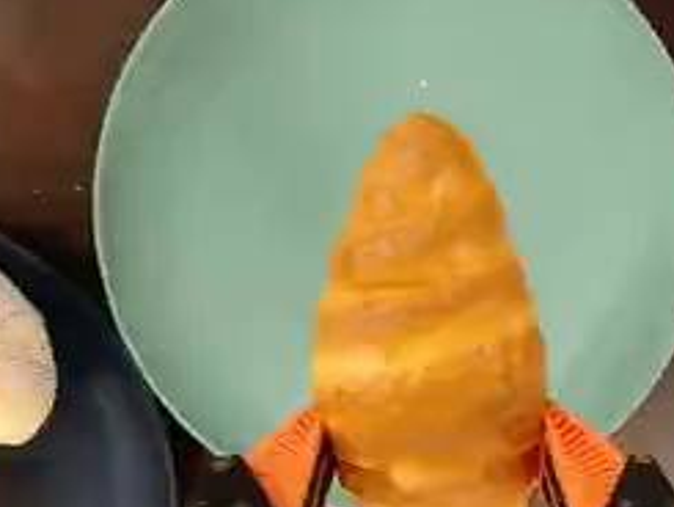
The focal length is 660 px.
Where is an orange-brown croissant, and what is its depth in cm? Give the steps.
Location: (427, 340)
Endpoints: (314, 355), (543, 355)
Apparent size = 543 - 314 = 229 px
Physical size ≈ 5.8 cm
Depth = focal length * physical size / apparent size = 660 * 5.8 / 229 = 16.7 cm
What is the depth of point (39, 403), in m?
0.267
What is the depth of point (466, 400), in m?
0.161
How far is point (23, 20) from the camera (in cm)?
27.0
